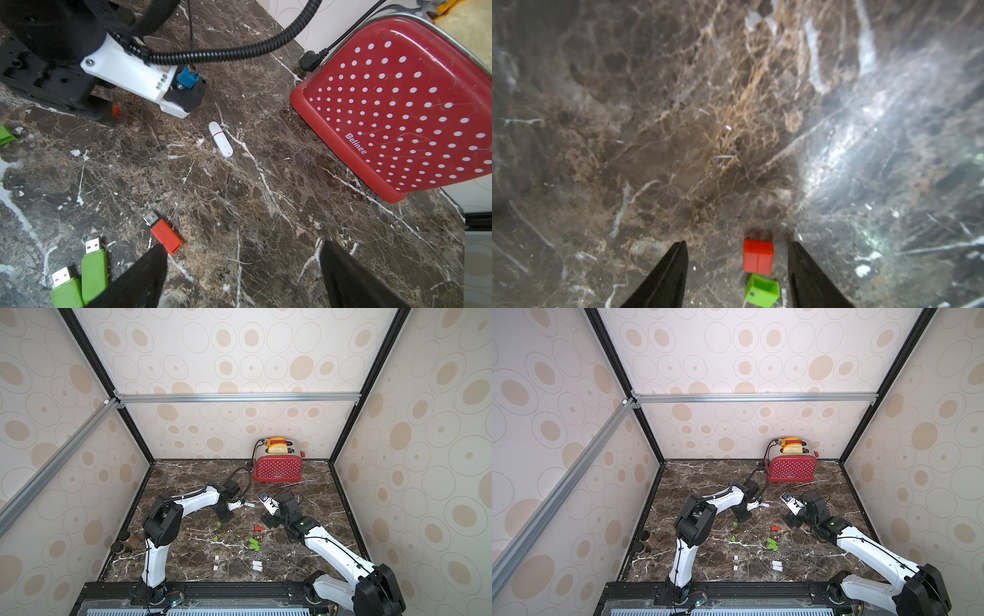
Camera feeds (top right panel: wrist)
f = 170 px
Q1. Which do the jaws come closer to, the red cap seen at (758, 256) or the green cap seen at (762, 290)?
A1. red cap

